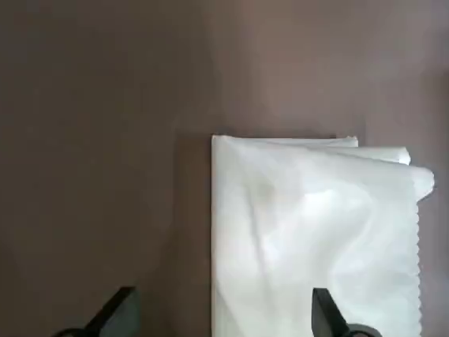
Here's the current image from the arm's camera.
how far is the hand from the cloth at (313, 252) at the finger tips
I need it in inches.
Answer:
About 3.4 inches
